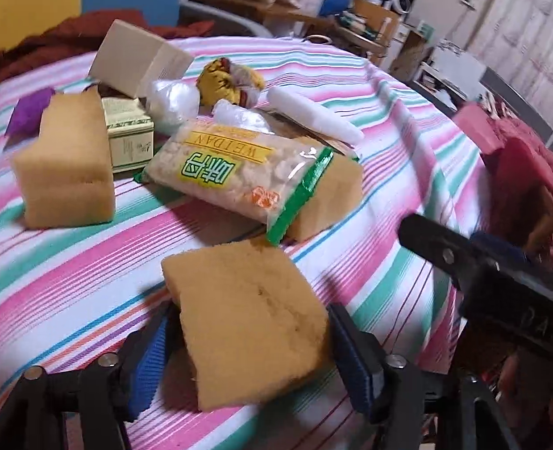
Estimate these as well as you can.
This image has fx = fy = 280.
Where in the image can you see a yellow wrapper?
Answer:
(228,81)
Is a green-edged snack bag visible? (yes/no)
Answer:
Yes.
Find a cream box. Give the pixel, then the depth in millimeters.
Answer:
(137,58), 149 millimetres
